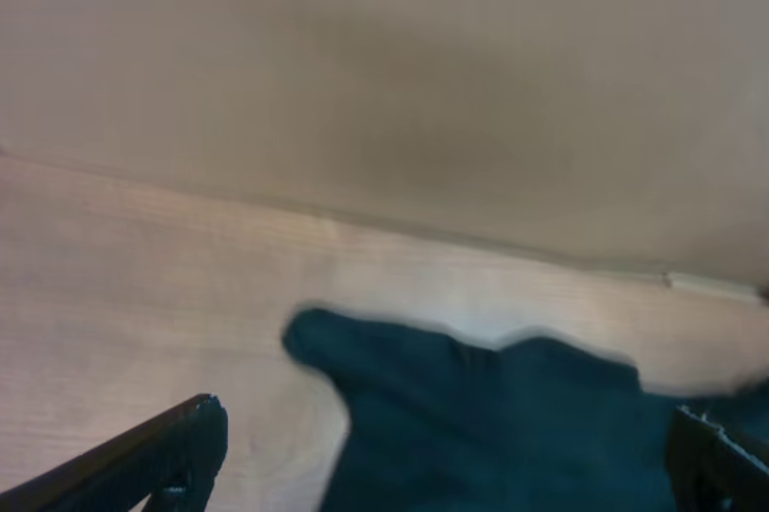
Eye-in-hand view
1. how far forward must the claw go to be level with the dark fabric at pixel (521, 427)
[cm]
27.3
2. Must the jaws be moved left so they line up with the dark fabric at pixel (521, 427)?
Nope.
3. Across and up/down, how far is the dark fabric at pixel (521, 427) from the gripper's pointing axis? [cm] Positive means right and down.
(7.4, 28.8)
